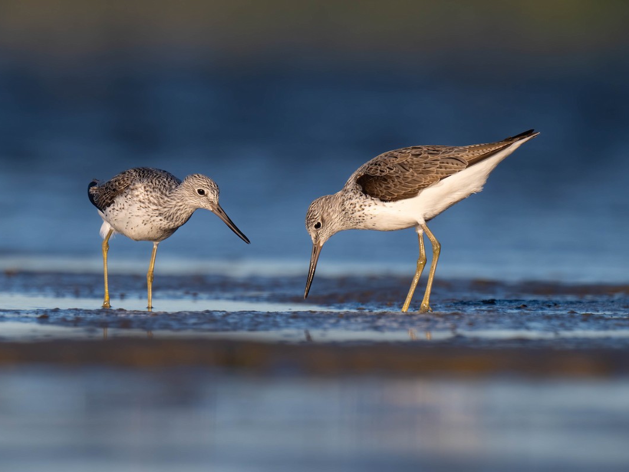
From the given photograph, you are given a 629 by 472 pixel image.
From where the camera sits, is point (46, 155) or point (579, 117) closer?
point (46, 155)

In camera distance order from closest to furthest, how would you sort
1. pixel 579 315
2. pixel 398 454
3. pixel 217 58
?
pixel 398 454 < pixel 579 315 < pixel 217 58

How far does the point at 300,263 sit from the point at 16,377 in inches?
278

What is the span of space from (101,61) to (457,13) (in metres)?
13.7

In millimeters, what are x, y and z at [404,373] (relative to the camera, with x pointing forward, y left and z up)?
(6995, -615, -945)

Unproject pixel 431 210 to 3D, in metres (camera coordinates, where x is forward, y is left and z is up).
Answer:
(10.90, -1.25, 0.27)

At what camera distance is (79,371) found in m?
6.91

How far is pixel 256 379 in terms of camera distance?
6800 mm

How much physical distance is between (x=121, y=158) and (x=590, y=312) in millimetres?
13359

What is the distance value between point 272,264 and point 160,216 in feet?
8.41

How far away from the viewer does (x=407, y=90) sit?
2821 centimetres

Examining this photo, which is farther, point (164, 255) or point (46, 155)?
point (46, 155)

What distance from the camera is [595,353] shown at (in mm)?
7435

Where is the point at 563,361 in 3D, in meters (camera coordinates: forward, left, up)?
(7.21, -1.76, -0.89)

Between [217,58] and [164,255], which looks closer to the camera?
[164,255]

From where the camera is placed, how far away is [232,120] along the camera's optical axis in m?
24.8

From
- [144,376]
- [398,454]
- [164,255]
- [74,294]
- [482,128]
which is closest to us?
[398,454]

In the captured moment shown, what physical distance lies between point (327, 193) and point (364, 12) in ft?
66.9

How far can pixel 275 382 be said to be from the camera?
675 centimetres

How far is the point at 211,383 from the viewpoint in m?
6.68

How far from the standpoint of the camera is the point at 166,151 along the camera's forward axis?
22.1 m

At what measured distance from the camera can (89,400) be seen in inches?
244

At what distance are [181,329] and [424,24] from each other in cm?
2991
